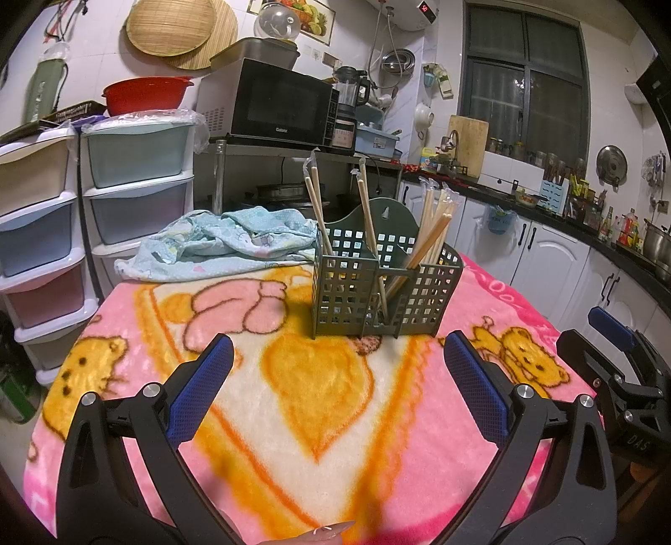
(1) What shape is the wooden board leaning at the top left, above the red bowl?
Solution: Round
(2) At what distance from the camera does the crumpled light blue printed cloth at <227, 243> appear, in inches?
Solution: Around 17.8 inches.
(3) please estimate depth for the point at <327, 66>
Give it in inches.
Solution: Around 46.9 inches.
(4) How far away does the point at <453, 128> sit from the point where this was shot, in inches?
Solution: Around 65.6 inches.
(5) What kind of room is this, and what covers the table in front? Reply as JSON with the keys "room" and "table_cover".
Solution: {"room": "kitchen", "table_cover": "pink and yellow patterned blanket with cartoon bears"}
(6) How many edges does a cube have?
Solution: A cube has 12 edges.
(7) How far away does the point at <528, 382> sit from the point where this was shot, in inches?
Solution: Around 9.8 inches.
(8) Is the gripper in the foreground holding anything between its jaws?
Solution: No, its jaws are open and nothing is held between them.
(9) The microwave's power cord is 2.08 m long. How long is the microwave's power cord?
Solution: The microwave's power cord is 2.08 m long.
